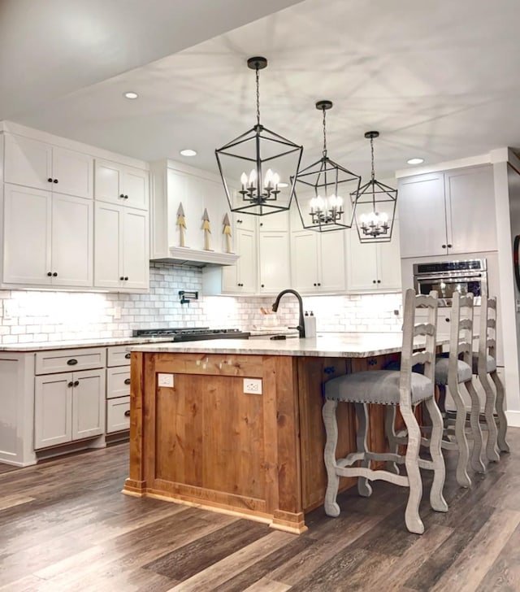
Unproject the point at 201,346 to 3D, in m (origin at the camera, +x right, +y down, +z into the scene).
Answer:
(-0.33, 0.28, 3.02)

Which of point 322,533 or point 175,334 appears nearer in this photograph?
point 322,533

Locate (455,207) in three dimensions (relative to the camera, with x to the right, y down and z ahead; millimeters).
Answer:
(1979, -893, 5418)

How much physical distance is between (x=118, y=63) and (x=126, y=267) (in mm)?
2571

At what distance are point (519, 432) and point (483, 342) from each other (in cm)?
154

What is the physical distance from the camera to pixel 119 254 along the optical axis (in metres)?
5.05

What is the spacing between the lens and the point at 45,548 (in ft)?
7.84

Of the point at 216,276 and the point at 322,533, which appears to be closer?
the point at 322,533

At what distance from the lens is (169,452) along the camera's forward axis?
10.0 feet

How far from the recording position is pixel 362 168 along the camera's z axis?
566 cm

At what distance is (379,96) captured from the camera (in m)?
3.82

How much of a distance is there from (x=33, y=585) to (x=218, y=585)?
2.32 feet

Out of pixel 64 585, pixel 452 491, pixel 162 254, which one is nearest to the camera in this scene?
pixel 64 585

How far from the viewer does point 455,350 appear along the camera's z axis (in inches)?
122

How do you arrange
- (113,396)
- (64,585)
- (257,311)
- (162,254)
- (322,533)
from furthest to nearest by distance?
(257,311) → (162,254) → (113,396) → (322,533) → (64,585)

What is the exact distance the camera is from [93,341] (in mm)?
4555

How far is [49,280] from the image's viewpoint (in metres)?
4.42

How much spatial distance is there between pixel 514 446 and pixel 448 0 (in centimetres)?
318

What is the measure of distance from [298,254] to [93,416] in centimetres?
335

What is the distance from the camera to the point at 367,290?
616cm

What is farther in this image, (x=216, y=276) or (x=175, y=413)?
(x=216, y=276)

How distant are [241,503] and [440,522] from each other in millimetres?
984

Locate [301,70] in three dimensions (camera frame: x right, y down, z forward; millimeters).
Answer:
(262, -1438, 3412)
